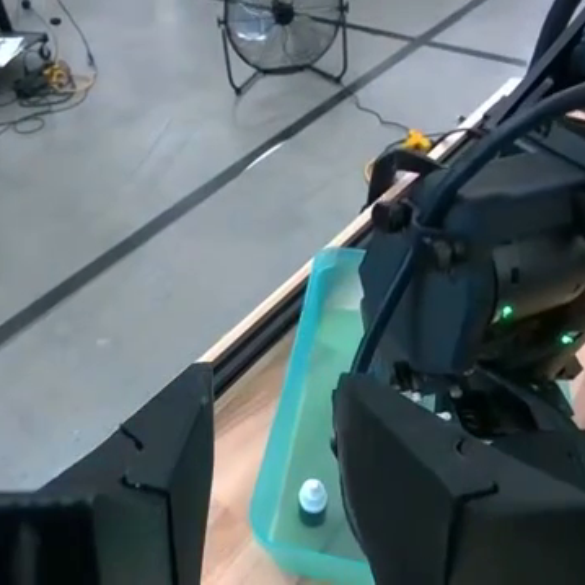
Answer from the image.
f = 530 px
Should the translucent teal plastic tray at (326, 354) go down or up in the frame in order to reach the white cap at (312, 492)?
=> Down.
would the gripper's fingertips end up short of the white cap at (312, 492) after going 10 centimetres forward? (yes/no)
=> Yes.
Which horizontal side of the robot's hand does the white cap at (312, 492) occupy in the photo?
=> Right.
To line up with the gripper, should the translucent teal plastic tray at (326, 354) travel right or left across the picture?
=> Left.
